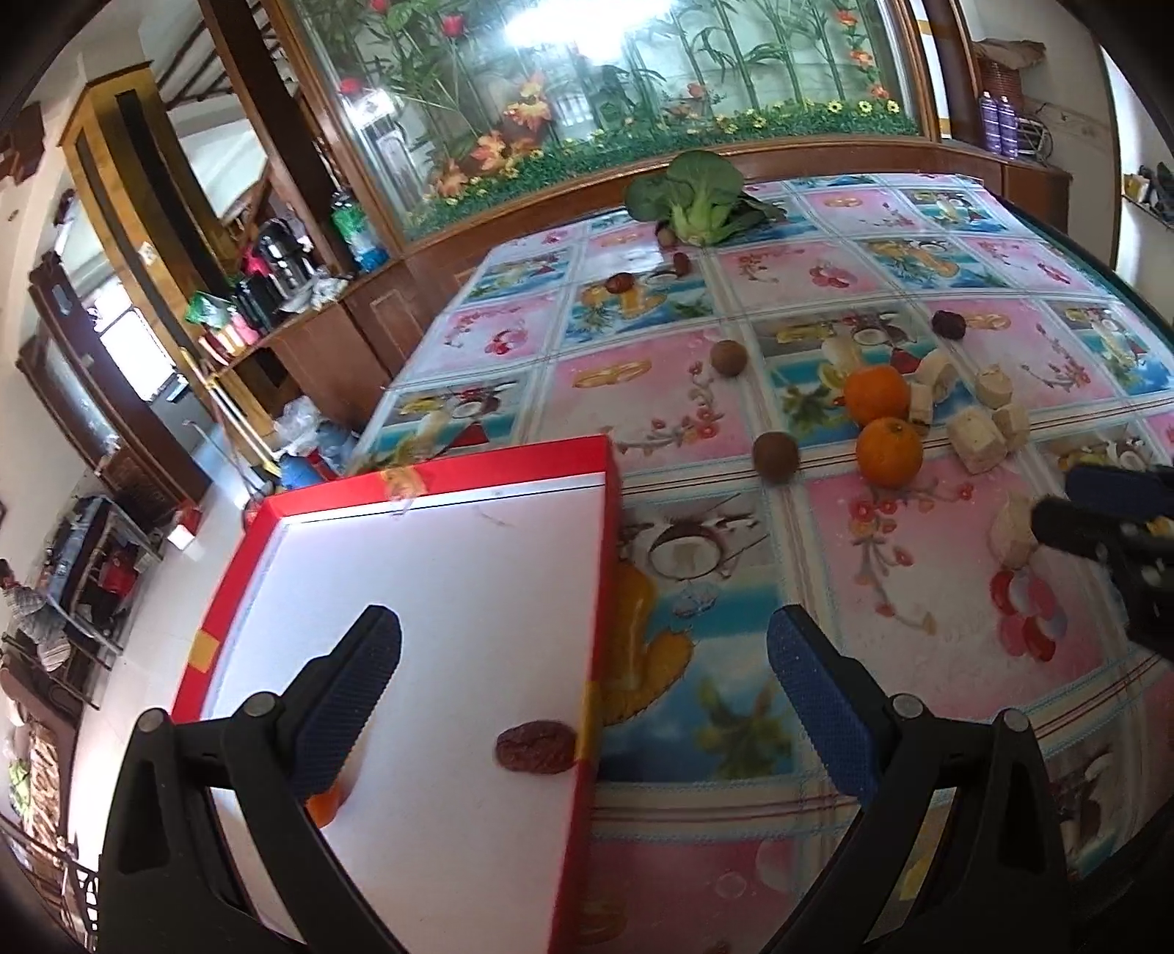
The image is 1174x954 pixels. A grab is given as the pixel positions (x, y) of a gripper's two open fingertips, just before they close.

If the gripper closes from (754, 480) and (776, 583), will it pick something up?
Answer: No

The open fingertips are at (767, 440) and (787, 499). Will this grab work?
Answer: Yes

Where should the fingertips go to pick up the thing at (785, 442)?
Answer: [[765, 425], [792, 520]]

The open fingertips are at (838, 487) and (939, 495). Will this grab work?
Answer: No

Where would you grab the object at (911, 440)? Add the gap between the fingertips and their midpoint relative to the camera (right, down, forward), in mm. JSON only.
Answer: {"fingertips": [[836, 464], [933, 468]], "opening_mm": 49, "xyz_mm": [136, -8, 169]}

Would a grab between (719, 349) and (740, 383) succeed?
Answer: Yes

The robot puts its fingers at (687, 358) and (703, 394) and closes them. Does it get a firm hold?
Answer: No

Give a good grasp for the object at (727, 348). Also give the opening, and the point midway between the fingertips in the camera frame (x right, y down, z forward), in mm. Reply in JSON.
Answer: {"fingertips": [[676, 367], [781, 357]], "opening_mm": 66, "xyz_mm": [89, -74, 257]}

